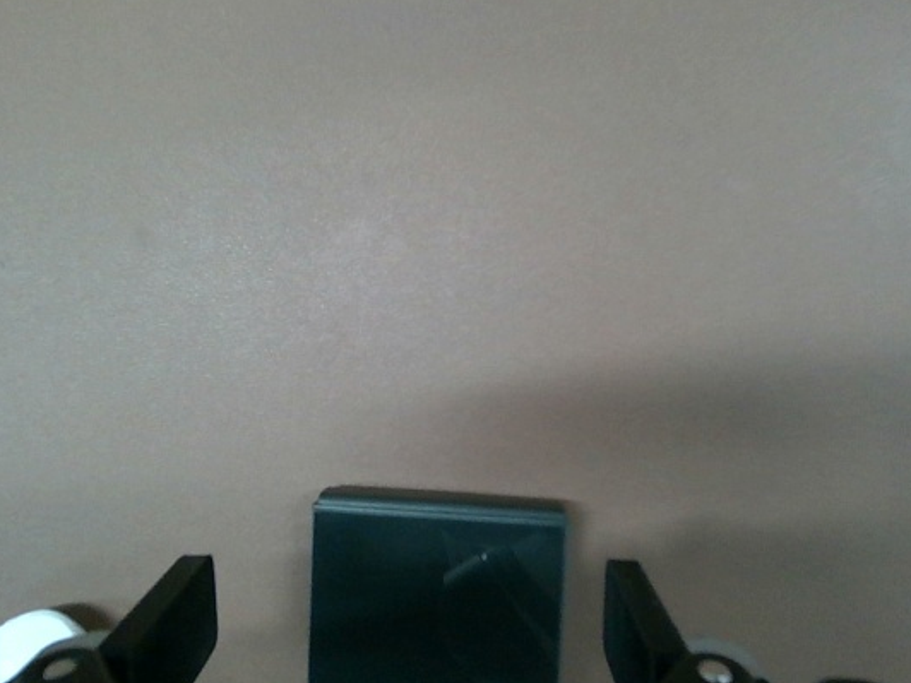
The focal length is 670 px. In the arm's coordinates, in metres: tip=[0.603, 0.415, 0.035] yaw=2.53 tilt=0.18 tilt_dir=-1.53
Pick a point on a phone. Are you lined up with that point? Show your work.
Phone: pixel (440, 615)
Going straight down, the gripper lands at: (431, 544)
Error right in the image ≈ 0.002 m
Error up in the image ≈ -0.020 m
Image right, in the arm's axes = (cos(yaw), sin(yaw)) = (cos(2.53), sin(2.53)) = (-0.819, 0.574)
Image up, in the arm's axes = (-sin(yaw), cos(yaw)) = (-0.574, -0.819)
Move = error right × image right + error up × image up = 0.002 × (-0.819, 0.574) + (-0.020) × (-0.574, -0.819) = (0.010, 0.018) m
Goal = tip + move = (0.603, 0.415) + (0.010, 0.018) = (0.613, 0.433) m
Length of the move = √(0.010² + 0.018²) = 0.021 m
Lined up (within 0.02 m)? 0.021 ≥ 0.02, so no
